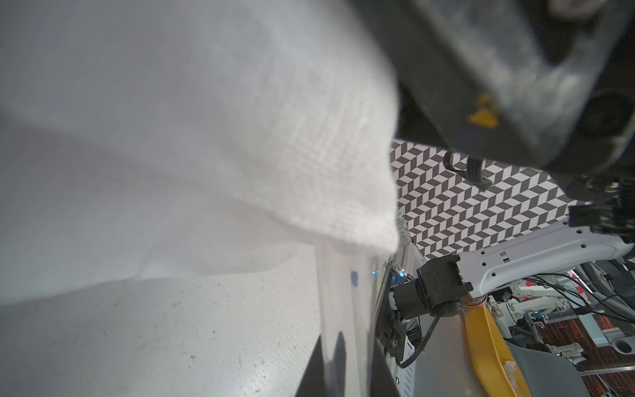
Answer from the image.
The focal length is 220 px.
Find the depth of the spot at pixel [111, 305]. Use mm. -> 159 millimetres
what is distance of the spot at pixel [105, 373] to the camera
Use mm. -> 144 millimetres
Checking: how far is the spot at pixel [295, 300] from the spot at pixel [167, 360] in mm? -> 137 millimetres
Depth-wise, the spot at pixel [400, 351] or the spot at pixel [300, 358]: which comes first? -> The spot at pixel [300, 358]
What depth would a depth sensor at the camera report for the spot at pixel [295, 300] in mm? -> 281 millimetres
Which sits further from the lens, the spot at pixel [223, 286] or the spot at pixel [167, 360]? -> The spot at pixel [223, 286]
